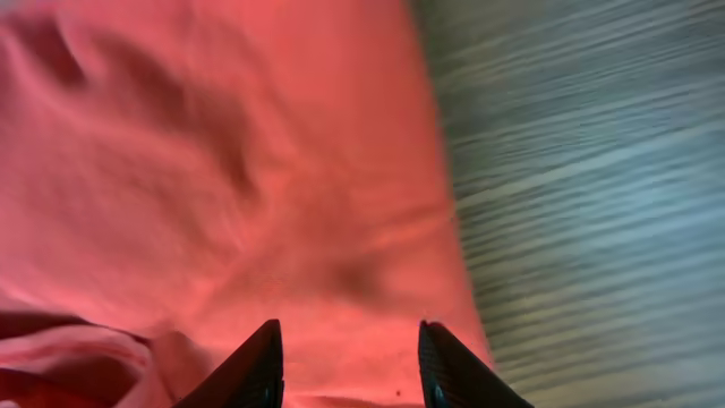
How far is the red fabric @ 224,200 displaced sideways from the gripper fingers?
A: 2.0 inches right B: 2.0 inches left
-> B: 2.0 inches left
How far must the jaws travel forward to reach the level of the red fabric @ 224,200?
A: 2.2 inches B: 3.3 inches
-> A: 2.2 inches
vertical offset, wrist-cam image, gripper line to the red fabric @ 224,200
In inches, please.
-> 0.5 inches up
